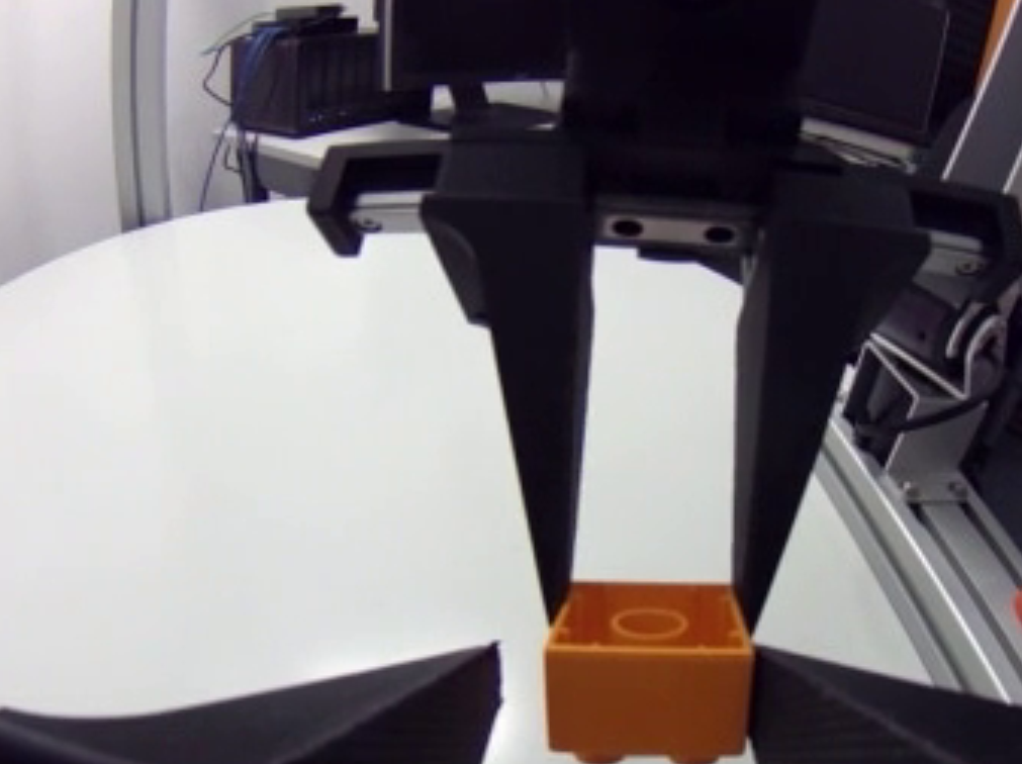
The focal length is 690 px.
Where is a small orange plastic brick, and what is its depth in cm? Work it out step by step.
Pixel: (650, 650)
Endpoints: (547, 674), (750, 674)
Size in pixels = 750 - 547 = 203 px
Actual size ~ 3.1 cm
Distance = focal length * actual size / size in pixels = 690 * 3.1 / 203 = 10.5 cm
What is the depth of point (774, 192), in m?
0.123
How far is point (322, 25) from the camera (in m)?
0.967
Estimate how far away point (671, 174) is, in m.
0.130
